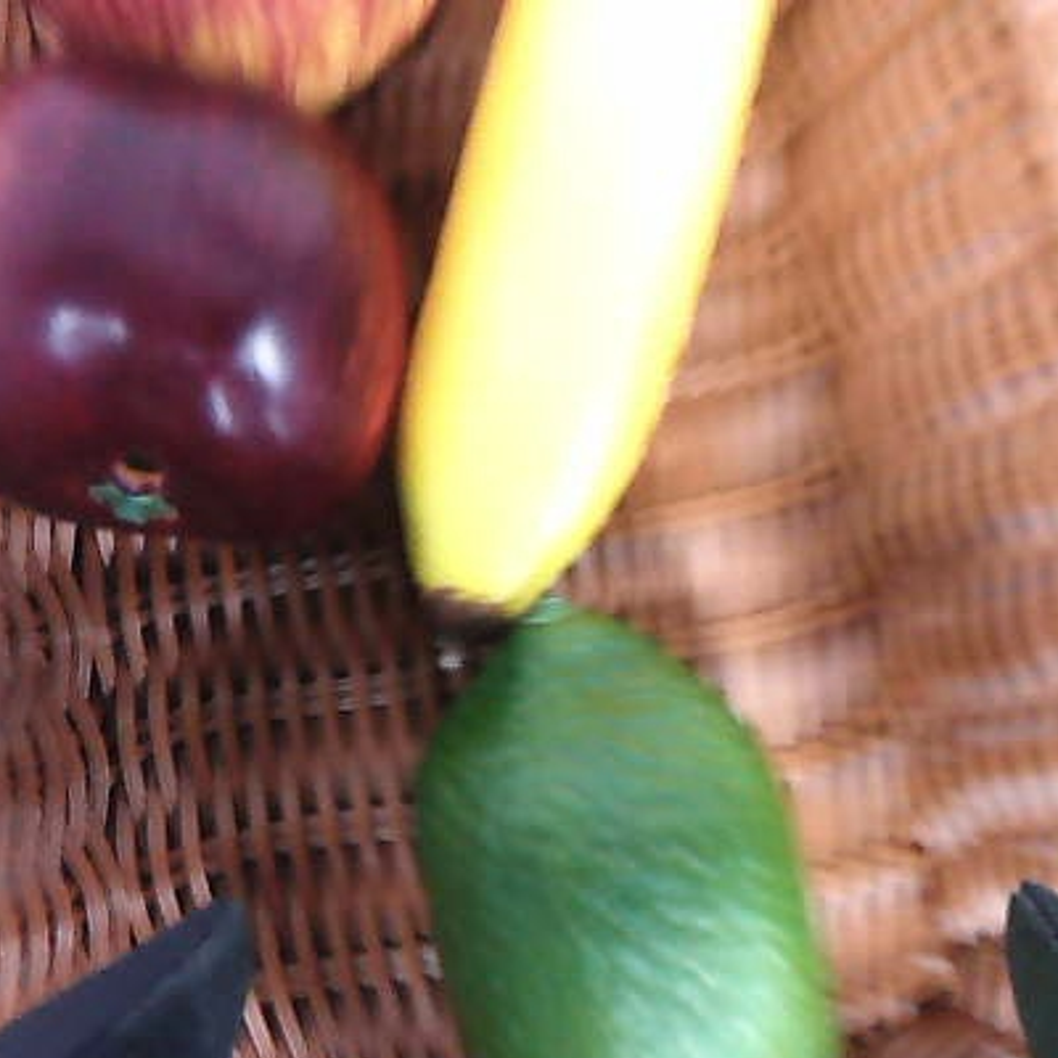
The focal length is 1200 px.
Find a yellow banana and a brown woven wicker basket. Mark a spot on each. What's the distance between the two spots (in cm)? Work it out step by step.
Yellow banana: pixel (564, 292), depth ≈ 16.9 cm
Brown woven wicker basket: pixel (958, 532), depth ≈ 19.2 cm
Gap in the image plane ≈ 6.9 cm
Depth gap = 19.2 - 16.9 = 2.3 cm
Total distance = √(gap in the image plane² + depth gap²) = √(6.9² + 2.3²) = 7.3 cm
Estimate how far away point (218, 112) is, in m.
0.154
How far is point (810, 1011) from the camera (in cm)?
15.5
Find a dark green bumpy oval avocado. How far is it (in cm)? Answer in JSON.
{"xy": [630, 927], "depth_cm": 14.7}
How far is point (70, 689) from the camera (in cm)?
18.9
